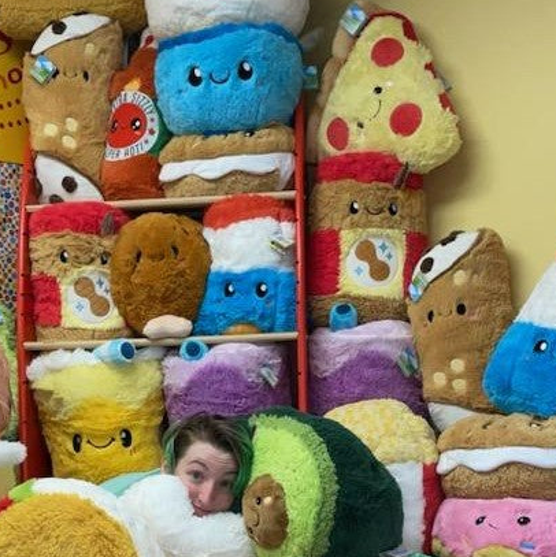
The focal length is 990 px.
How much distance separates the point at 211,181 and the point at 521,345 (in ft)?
3.03

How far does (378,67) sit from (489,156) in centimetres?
38

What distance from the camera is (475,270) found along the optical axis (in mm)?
2402

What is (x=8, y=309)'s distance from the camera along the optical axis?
277cm

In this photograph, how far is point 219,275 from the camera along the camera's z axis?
8.39ft

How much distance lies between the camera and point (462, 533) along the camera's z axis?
2162 millimetres

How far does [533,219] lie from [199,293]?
880 millimetres

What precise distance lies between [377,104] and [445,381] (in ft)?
2.43

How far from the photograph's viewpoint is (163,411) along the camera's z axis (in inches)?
102

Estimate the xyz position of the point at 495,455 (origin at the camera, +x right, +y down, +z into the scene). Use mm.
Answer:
(475, 388, 2163)

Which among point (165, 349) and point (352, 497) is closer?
point (352, 497)

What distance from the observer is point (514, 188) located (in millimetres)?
2634

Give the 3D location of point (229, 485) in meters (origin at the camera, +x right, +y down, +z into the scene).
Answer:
(-0.10, 0.43, 2.02)

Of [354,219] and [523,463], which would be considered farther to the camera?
[354,219]

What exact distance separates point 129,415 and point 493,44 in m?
1.37

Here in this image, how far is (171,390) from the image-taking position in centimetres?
252

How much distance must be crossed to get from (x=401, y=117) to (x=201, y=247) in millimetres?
607

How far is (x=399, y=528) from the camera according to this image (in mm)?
2142

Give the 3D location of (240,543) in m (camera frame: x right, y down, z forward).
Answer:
(-0.08, 0.54, 1.95)

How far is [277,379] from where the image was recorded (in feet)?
8.32

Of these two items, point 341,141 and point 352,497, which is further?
point 341,141
